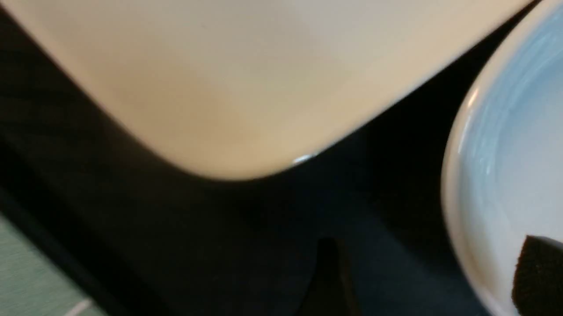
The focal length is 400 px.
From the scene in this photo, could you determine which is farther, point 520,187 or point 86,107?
point 520,187

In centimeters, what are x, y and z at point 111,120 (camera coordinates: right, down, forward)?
(-5.7, -1.5, 12.8)

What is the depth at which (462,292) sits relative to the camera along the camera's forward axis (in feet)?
0.527

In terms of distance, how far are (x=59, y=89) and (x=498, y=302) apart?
0.524 ft

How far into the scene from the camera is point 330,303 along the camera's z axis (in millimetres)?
82

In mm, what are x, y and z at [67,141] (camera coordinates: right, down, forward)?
(-70, -8, 127)

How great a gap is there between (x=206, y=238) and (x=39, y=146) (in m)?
0.061

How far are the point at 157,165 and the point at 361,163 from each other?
0.071 m

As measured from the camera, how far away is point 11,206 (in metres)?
0.126

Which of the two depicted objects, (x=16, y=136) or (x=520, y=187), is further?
(x=520, y=187)

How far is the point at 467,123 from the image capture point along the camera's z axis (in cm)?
11.0

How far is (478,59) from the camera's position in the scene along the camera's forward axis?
142 millimetres

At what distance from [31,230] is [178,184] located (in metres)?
0.048

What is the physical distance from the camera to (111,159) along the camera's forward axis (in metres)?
0.130

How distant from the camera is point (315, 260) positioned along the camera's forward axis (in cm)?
14.9

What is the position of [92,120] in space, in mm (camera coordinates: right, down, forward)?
(-62, -14, 127)

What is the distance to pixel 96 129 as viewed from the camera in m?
0.128

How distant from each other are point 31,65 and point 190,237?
2.87 inches

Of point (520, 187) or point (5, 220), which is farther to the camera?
point (520, 187)

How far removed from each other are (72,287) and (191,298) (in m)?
0.039

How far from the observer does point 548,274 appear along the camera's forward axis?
9.2 cm
